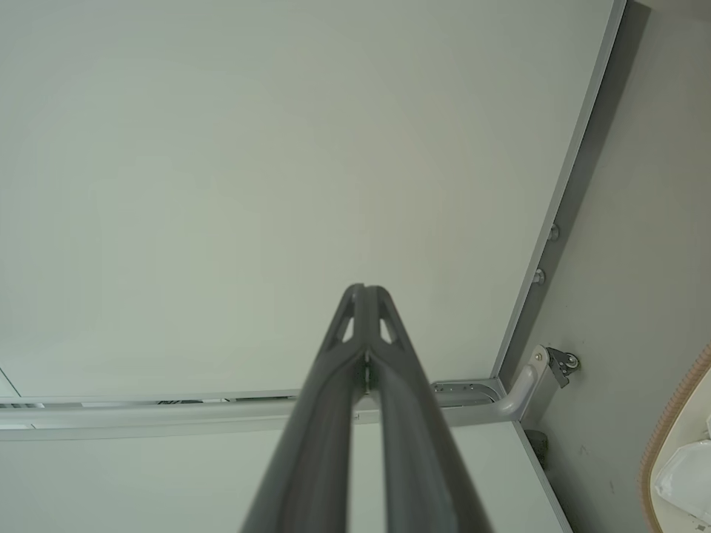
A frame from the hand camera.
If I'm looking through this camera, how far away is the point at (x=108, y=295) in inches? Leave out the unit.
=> 27.1
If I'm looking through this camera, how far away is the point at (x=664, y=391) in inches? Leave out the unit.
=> 20.3
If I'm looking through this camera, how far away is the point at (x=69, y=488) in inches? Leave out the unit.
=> 25.2
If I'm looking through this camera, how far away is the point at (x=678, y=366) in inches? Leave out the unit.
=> 19.5
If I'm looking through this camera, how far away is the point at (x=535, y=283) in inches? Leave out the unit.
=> 33.1
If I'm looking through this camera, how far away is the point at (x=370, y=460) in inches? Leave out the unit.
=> 28.1
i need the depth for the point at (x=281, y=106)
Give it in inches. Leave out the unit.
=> 21.5
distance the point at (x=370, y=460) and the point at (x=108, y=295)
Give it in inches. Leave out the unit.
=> 23.8
